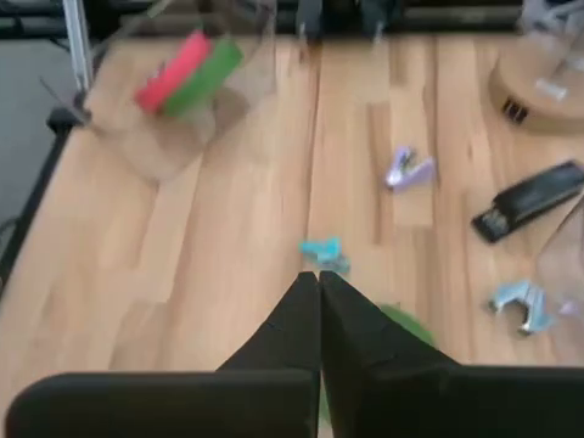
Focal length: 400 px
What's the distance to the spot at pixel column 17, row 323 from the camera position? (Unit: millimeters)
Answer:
413 mm
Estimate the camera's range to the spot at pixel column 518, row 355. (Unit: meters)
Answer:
0.367 m
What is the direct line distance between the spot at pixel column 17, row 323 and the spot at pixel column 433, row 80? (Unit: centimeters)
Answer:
58.1 cm
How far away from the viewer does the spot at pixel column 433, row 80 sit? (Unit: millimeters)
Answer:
530 mm
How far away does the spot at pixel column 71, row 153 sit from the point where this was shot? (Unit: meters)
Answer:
0.519 m
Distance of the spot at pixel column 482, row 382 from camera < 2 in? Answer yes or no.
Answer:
Yes
